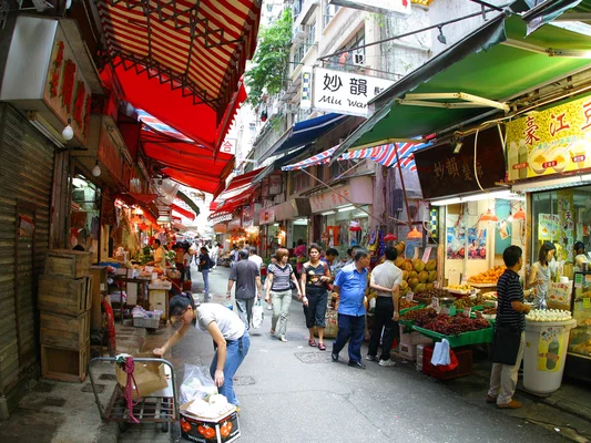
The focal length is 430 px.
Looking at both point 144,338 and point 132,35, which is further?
point 144,338

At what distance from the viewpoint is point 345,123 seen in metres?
16.2

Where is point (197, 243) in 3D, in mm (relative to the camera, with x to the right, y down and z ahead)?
(-12875, 2853, 57566)

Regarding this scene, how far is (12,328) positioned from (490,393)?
231 inches

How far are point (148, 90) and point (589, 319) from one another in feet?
27.7

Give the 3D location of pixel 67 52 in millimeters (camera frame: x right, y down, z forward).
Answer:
(-2525, -1872, 4862)

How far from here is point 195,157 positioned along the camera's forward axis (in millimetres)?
11623

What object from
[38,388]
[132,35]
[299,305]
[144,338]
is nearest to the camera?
[38,388]

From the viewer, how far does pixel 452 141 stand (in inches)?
329

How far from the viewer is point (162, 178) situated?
17179mm

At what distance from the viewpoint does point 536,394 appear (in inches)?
235

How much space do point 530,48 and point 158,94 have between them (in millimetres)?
6273

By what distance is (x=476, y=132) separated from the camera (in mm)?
7703

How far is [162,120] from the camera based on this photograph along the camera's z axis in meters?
8.44

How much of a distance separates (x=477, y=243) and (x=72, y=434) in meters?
9.22

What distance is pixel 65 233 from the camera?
262 inches

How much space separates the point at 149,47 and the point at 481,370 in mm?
7395

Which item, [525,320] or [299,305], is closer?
[525,320]

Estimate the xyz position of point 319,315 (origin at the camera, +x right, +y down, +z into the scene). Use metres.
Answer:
(0.49, 1.89, 8.70)

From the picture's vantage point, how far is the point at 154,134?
10512mm

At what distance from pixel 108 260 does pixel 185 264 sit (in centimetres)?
652

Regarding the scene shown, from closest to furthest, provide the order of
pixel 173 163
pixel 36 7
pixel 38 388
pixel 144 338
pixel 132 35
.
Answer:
pixel 36 7 → pixel 38 388 → pixel 132 35 → pixel 144 338 → pixel 173 163

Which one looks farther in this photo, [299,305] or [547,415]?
[299,305]
